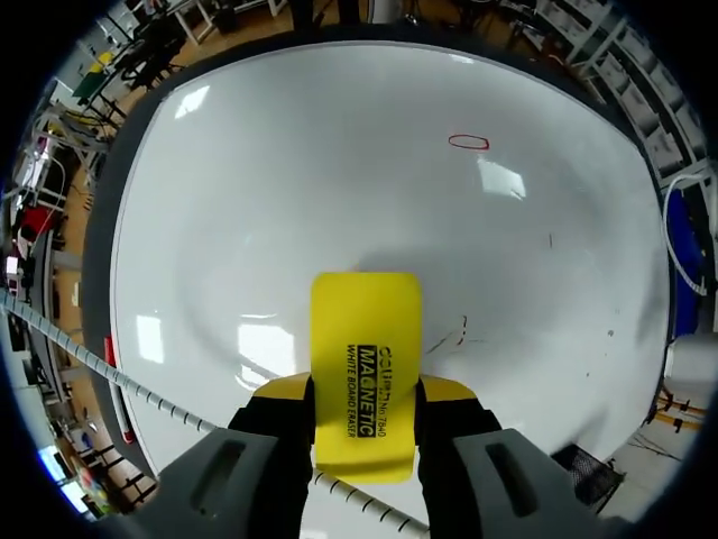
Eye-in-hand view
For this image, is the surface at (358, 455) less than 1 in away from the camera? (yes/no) No
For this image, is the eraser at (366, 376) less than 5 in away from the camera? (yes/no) Yes
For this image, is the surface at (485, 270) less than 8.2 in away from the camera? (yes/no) Yes
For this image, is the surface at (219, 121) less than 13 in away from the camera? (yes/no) Yes
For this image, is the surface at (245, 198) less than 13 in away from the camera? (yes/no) Yes
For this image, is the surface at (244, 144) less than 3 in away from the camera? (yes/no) No
